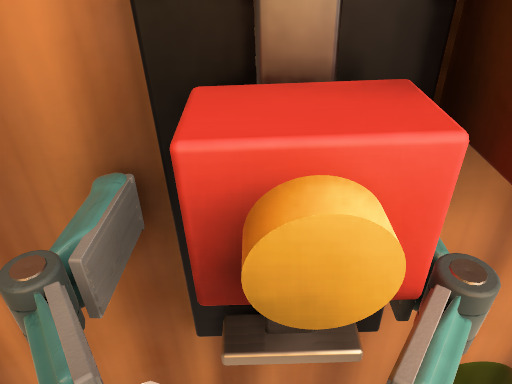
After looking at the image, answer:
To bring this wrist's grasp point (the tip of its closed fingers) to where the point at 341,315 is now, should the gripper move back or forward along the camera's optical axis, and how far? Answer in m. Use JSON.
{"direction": "back", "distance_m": 0.061}

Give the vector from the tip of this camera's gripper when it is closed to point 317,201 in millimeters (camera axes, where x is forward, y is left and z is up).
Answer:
(-72, -12, 5)

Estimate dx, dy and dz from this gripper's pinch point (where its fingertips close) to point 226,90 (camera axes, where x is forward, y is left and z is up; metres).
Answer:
(-0.046, 0.005, 0.030)

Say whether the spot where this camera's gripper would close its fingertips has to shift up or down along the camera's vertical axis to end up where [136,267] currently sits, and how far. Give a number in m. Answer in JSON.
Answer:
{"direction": "down", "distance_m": 0.028}

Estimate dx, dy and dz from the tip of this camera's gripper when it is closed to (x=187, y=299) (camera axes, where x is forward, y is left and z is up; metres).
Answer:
(0.045, 0.031, -0.045)

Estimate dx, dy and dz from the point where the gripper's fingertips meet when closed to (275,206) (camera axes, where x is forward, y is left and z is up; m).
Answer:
(-0.069, -0.005, 0.004)

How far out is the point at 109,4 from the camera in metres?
0.11

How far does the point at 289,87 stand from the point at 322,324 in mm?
54

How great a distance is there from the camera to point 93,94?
12.4 centimetres

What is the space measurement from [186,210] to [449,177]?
0.05 m

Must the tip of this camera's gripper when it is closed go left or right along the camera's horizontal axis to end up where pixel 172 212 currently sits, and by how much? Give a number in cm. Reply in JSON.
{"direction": "left", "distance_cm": 3.0}

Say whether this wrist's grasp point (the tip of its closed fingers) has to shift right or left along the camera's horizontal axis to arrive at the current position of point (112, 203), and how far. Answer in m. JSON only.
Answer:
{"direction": "left", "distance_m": 0.043}

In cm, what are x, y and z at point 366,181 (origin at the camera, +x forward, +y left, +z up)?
(7.2, -2.1, 0.2)

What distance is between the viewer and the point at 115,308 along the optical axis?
0.18 metres

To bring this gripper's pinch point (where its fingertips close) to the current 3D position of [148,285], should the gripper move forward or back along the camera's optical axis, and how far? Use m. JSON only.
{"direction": "forward", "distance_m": 0.039}

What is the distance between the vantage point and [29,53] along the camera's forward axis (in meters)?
0.12

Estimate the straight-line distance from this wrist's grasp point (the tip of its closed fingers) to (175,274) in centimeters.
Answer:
5.9

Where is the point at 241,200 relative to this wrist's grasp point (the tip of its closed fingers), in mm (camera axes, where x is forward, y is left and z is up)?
(-62, 1, 5)

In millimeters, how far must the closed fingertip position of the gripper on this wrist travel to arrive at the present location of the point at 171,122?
41
